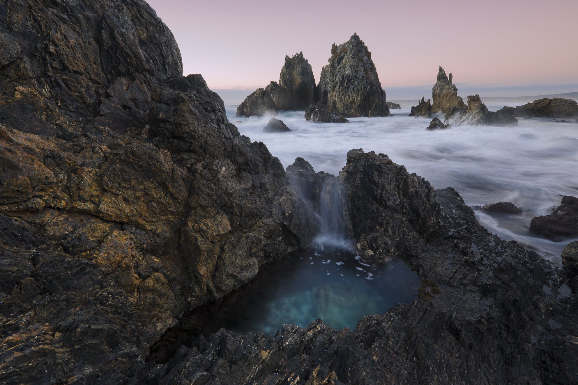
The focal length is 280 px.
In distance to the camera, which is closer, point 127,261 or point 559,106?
point 127,261

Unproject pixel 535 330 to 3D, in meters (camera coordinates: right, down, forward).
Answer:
(8.02, 4.51, 8.92)

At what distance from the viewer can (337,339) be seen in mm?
7349

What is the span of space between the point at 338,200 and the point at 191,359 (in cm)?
1189

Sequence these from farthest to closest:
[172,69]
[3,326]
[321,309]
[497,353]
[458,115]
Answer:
[458,115] → [172,69] → [321,309] → [497,353] → [3,326]

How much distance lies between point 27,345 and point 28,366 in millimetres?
422

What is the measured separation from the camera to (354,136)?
48102 mm

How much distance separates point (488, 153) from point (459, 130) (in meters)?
14.8

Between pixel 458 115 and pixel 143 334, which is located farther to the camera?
pixel 458 115

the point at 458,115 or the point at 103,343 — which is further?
the point at 458,115

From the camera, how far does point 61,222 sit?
783 cm

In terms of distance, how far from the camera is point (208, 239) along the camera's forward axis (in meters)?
10.5

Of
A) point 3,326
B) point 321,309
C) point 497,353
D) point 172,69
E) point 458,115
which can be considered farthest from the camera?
point 458,115

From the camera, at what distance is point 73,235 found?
788cm

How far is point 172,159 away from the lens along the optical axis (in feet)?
34.1

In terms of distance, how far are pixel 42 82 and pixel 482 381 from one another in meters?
16.1

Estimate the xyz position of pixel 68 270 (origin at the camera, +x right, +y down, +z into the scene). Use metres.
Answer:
(-5.61, 2.00, 7.07)

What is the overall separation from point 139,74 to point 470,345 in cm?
1562

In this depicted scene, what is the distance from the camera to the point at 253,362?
659 centimetres

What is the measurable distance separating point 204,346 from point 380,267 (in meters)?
9.24

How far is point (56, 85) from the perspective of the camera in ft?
31.3

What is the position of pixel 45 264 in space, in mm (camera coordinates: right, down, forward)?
(-5946, 1758, 6769)

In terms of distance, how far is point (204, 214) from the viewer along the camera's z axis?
34.5 ft
